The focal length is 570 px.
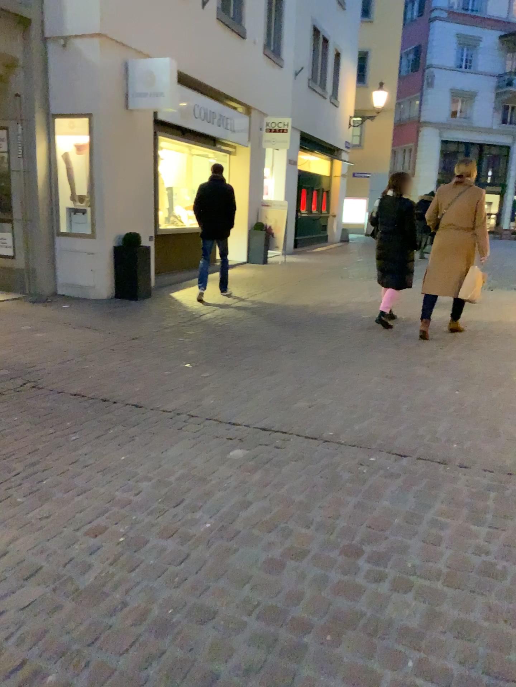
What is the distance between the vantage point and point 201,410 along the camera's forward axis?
3.60 metres

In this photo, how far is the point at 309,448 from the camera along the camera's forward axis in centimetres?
302

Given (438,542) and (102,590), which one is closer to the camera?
(102,590)

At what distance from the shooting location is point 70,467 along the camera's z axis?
9.36 ft

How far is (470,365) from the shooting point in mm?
4379

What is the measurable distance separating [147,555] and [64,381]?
2436mm

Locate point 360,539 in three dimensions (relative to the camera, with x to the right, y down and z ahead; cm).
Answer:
(39, 78, 217)

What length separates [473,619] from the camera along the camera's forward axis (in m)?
1.74

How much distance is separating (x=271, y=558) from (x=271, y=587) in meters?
0.16

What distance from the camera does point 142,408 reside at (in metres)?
3.67

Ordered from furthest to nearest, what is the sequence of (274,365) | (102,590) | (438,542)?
(274,365)
(438,542)
(102,590)

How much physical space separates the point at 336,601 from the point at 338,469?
3.12 ft

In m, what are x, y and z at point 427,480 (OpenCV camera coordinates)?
(0.79, 0.67, 2.62)

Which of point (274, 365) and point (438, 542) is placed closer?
point (438, 542)

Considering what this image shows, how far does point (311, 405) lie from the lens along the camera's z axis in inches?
144

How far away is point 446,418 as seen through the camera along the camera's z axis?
335 cm

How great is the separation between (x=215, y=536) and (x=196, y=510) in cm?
23

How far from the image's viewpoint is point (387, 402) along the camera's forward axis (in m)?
3.67

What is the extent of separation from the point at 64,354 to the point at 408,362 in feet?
9.63

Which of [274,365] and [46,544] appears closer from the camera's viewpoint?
[46,544]

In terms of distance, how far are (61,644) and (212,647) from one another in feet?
1.48

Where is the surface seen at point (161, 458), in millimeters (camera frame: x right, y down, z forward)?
(-492, 633, 2920)

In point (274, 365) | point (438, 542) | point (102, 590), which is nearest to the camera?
point (102, 590)
